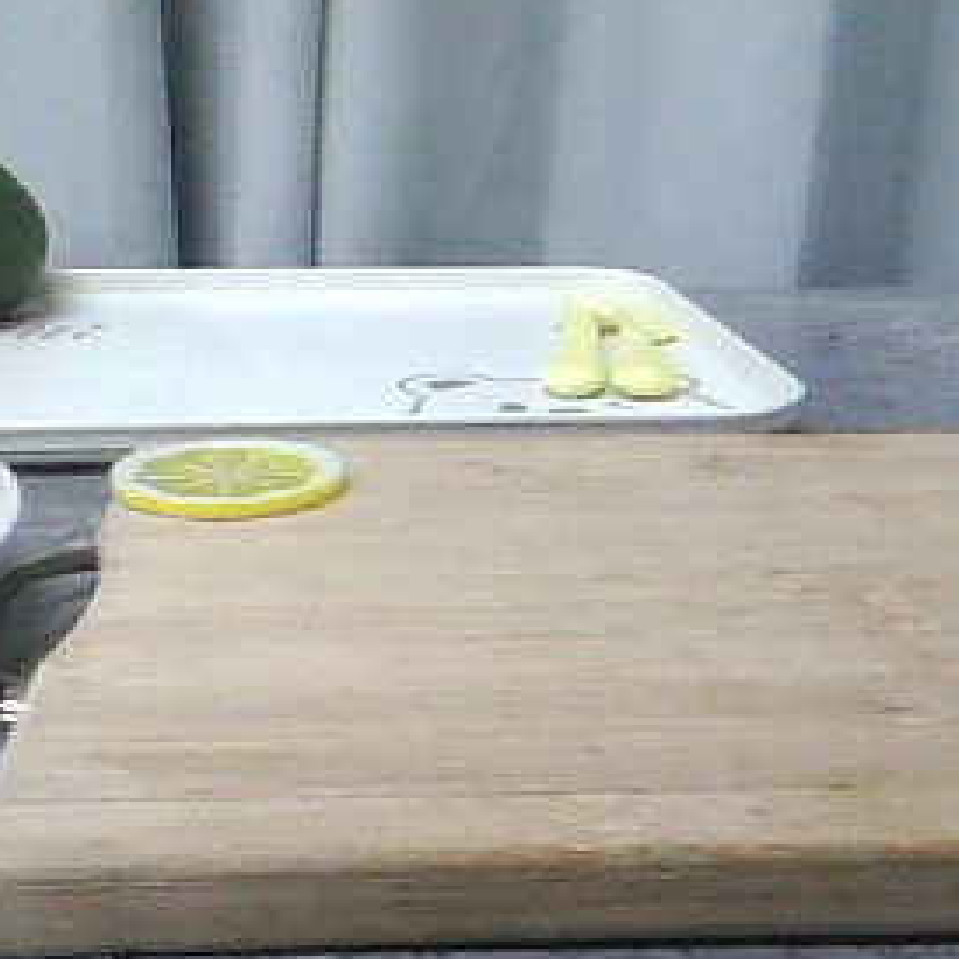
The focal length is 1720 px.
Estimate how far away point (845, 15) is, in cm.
77.7
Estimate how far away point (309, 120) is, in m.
0.765
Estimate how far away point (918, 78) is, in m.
0.849
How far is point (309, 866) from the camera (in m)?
0.255
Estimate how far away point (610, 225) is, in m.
0.832
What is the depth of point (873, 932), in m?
0.261
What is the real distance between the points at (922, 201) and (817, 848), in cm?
70.0
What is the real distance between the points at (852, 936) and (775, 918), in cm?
1.3
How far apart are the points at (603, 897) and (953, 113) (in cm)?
71.5
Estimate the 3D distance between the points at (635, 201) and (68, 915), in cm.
65.2
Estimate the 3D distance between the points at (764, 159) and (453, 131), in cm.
14.4
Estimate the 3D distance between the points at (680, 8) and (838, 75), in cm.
7.8
